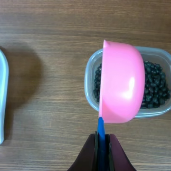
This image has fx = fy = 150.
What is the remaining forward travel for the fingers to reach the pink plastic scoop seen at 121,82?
Estimated 25 mm.
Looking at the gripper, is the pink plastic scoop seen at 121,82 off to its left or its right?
Right, as far as I can tell.
